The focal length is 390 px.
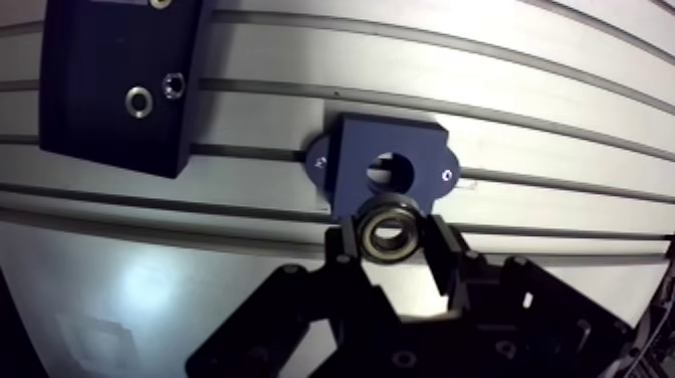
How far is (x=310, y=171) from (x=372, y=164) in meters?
0.048

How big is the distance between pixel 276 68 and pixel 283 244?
0.464 feet

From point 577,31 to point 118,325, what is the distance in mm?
507

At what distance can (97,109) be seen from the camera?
25.8 cm

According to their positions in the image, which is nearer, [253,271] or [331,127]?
[331,127]

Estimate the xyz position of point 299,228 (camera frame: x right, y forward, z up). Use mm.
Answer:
(-19, 312, -29)

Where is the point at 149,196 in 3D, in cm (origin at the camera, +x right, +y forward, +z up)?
(-14.4, 29.6, -0.3)

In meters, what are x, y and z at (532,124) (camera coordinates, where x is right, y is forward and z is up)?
(0.176, 0.286, 0.058)

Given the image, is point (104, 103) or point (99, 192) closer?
point (104, 103)

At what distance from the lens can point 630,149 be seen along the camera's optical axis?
0.295 m

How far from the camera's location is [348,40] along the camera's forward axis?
0.254 metres

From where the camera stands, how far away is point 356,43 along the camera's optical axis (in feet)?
0.836

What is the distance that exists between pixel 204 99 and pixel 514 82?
0.238 metres

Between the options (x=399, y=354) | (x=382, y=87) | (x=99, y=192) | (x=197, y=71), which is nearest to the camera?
(x=399, y=354)

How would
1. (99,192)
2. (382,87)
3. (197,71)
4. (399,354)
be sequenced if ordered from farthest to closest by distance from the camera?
(99,192) > (382,87) > (197,71) > (399,354)

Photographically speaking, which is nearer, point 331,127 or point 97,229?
point 331,127

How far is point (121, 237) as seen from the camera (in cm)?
29.9

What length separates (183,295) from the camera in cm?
32.2

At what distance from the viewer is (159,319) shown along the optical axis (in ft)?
1.096

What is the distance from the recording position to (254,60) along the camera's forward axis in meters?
0.258

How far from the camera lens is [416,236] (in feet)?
0.571

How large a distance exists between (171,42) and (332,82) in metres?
0.120

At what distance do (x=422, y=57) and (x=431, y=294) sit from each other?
0.206 m
